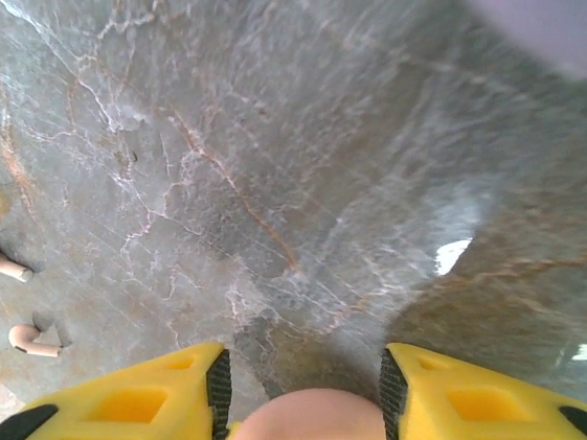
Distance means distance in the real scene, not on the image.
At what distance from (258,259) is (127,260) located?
0.058 metres

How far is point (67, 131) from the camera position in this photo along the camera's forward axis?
0.342ft

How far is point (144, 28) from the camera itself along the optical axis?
72 millimetres

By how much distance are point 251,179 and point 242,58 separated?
0.080ft

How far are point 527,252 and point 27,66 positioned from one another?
11.2 centimetres

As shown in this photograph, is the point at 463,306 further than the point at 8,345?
No

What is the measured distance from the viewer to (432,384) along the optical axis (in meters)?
0.071

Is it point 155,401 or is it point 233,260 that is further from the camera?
point 233,260

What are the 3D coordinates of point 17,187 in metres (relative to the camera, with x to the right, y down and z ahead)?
(-0.095, -0.011, 0.141)

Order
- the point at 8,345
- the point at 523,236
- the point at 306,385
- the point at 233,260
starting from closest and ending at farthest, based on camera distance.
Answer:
the point at 523,236 < the point at 233,260 < the point at 306,385 < the point at 8,345

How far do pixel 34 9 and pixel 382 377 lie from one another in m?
0.109

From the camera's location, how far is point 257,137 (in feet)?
0.244

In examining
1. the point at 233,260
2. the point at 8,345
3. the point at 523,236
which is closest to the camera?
the point at 523,236

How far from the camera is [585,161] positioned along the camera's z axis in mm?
50

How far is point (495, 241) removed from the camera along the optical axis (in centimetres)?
6.3

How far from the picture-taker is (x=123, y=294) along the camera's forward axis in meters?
0.152

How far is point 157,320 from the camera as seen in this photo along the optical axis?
15.1cm

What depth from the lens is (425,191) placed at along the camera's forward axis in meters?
0.064

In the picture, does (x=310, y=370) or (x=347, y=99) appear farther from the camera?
(x=310, y=370)

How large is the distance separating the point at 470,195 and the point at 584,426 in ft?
0.121

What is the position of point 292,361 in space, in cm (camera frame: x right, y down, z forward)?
(0.0, 4.1, 11.9)

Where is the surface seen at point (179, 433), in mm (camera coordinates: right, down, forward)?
(-17, 32, 62)
